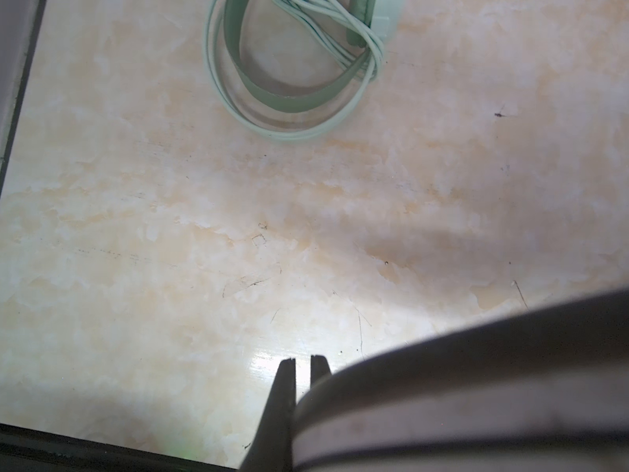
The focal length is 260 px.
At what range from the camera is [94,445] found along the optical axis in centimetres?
27.6

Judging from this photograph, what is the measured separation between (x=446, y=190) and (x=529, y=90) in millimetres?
151

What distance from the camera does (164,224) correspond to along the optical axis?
28.2 centimetres

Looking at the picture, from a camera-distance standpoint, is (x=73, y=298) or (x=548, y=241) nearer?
(x=73, y=298)

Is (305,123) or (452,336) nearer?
(452,336)

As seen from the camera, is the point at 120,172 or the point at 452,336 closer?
the point at 452,336

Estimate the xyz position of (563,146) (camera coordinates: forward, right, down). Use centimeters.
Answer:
(31.8, 28.6, -9.7)

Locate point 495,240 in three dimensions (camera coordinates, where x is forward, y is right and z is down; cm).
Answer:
(31.0, 20.2, 0.4)

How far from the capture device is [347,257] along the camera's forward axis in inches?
11.69

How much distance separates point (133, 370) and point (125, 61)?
1.051 ft

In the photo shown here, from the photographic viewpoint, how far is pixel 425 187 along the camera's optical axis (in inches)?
11.99

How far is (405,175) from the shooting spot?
0.994 feet

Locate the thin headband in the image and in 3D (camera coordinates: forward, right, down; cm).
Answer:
[288,135], at (28.2, -2.9, -10.2)

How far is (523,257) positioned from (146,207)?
42.3cm

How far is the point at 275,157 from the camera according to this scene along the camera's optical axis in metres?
0.292

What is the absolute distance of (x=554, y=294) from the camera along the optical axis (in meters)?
0.314

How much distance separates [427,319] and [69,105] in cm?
45.8

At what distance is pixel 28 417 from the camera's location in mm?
270
